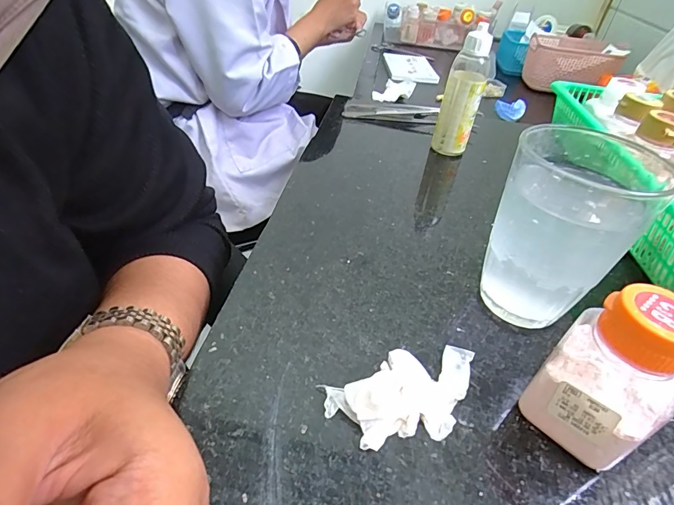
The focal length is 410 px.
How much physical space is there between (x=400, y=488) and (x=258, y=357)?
8.4 centimetres

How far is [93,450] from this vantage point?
0.322 ft

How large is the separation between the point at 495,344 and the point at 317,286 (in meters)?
0.102

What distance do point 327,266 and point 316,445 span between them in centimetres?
10.9

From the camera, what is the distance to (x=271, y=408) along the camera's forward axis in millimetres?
177

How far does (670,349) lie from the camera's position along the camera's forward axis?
0.134 metres

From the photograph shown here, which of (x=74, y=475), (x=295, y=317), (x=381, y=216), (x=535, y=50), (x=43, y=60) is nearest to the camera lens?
(x=74, y=475)

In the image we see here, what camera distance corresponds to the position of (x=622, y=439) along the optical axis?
15.1 centimetres

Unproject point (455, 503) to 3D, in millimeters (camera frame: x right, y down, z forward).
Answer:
(45, 96, 155)

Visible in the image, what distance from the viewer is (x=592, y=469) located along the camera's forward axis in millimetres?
167

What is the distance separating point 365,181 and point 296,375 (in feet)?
0.619

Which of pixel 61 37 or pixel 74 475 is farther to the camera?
pixel 61 37

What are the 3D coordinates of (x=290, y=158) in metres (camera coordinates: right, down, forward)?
(-0.091, -0.182, 0.791)

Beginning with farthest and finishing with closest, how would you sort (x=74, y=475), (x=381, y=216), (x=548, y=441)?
(x=381, y=216), (x=548, y=441), (x=74, y=475)

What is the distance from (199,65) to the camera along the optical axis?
2.189ft

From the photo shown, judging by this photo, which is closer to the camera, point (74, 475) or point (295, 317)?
point (74, 475)

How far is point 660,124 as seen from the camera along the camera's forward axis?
0.302 meters

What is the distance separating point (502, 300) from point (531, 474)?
0.299 feet

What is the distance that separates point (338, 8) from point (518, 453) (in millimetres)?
807

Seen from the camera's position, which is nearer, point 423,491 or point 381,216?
point 423,491

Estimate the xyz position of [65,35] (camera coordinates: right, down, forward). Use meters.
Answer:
(-0.108, -0.086, 0.162)

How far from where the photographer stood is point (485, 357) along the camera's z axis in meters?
0.209

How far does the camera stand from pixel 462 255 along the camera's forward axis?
270 mm
